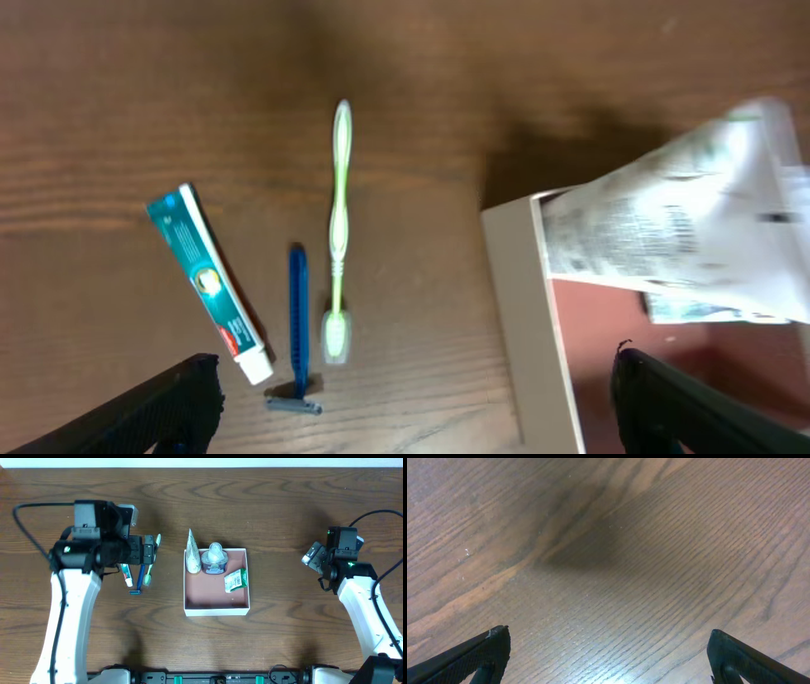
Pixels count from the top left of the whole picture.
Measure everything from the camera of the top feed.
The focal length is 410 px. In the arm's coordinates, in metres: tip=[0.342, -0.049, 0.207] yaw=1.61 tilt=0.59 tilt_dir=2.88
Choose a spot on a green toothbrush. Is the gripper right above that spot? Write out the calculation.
Green toothbrush: at (338, 233)
Where the gripper would land: (350, 301)
Error right in the picture ≈ -0.010 m
Error up in the picture ≈ 0.050 m
Picture right, in the arm's axes = (cos(yaw), sin(yaw)) = (cos(1.61), sin(1.61)) = (-0.039, 0.999)
Picture up, in the arm's axes = (-sin(yaw), cos(yaw)) = (-0.999, -0.039)
Move = error right × picture right + error up × picture up = -0.010 × (-0.039, 0.999) + 0.050 × (-0.999, -0.039) = (-0.050, -0.012) m
New position = tip + move = (0.342, -0.049) + (-0.050, -0.012) = (0.292, -0.061) m
Length of the move = √((-0.050)² + (-0.012)²) = 0.051 m
Lined up (within 0.02 m)? 0.051 ≥ 0.02, so no
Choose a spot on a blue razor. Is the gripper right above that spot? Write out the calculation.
Blue razor: at (298, 330)
Where the gripper would land: (350, 301)
Error right in the picture ≈ -0.037 m
Error up in the picture ≈ -0.021 m
Picture right, in the arm's axes = (cos(yaw), sin(yaw)) = (cos(1.61), sin(1.61)) = (-0.039, 0.999)
Picture up, in the arm's axes = (-sin(yaw), cos(yaw)) = (-0.999, -0.039)
Move = error right × picture right + error up × picture up = -0.037 × (-0.039, 0.999) + (-0.021) × (-0.999, -0.039) = (0.022, -0.036) m
New position = tip + move = (0.342, -0.049) + (0.022, -0.036) = (0.364, -0.085) m
Length of the move = √(0.022² + (-0.036)²) = 0.042 m
Lined up (within 0.02 m)? 0.042 ≥ 0.02, so no
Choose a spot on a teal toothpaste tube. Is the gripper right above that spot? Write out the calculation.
Teal toothpaste tube: at (208, 284)
Where the gripper would land: (350, 301)
Error right in the picture ≈ -0.097 m
Error up in the picture ≈ 0.013 m
Picture right, in the arm's axes = (cos(yaw), sin(yaw)) = (cos(1.61), sin(1.61)) = (-0.039, 0.999)
Picture up, in the arm's axes = (-sin(yaw), cos(yaw)) = (-0.999, -0.039)
Move = error right × picture right + error up × picture up = -0.097 × (-0.039, 0.999) + 0.013 × (-0.999, -0.039) = (-0.009, -0.097) m
New position = tip + move = (0.342, -0.049) + (-0.009, -0.097) = (0.333, -0.146) m
Length of the move = √((-0.009)² + (-0.097)²) = 0.097 m
Lined up (within 0.02 m)? 0.097 ≥ 0.02, so no
